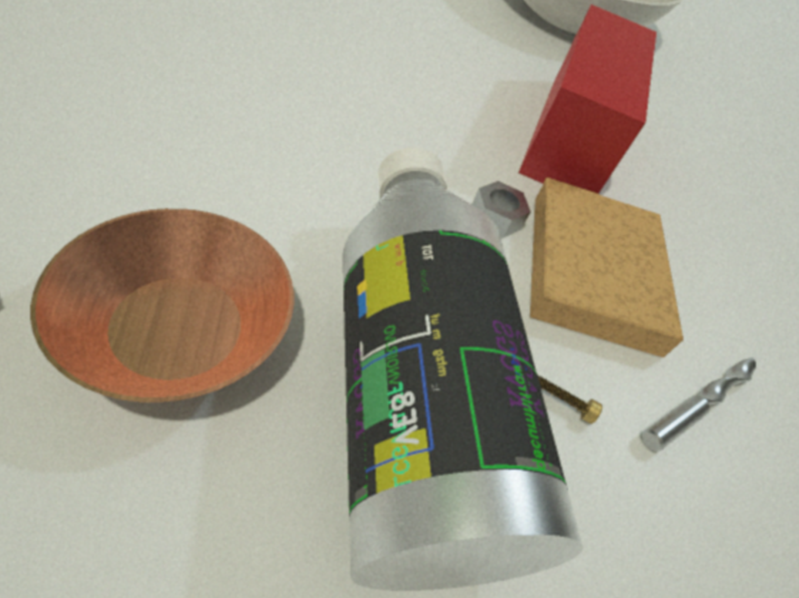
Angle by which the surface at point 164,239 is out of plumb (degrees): 40
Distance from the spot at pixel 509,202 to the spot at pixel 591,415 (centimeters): 12.1
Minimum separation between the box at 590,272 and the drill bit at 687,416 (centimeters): 2.0
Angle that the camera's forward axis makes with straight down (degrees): 39
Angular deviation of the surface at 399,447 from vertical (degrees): 47
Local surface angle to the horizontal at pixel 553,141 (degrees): 90
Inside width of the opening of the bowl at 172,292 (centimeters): 7.8
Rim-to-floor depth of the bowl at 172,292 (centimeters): 2.0
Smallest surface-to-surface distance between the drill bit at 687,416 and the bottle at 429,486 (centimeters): 6.6
